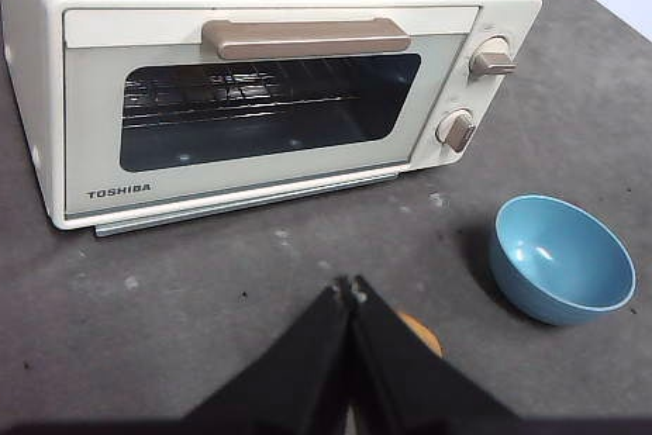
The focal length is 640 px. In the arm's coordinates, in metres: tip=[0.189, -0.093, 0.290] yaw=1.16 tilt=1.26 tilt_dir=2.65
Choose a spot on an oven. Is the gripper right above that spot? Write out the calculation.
Oven: pixel (252, 27)
Going straight down, the gripper lands: below the picture
Gap right in the picture ~ -0.038 m
Gap up in the picture ~ 0.270 m
Picture right, in the arm's axes = (cos(yaw), sin(yaw)) = (cos(1.16), sin(1.16)) = (0.399, 0.917)
Picture up, in the arm's axes = (-sin(yaw), cos(yaw)) = (-0.917, 0.399)
Move = gap right * picture right + gap up * picture up = -0.038 * (0.399, 0.917) + 0.270 * (-0.917, 0.399) = (-0.263, 0.073) m
New position = tip + move = (0.189, -0.093) + (-0.263, 0.073) = (-0.074, -0.020) m
Distance to move = sqrt((-0.263)**2 + 0.073**2) = 0.273 m
Lined up (within 0.02 m)? 0.273 >= 0.02, so no
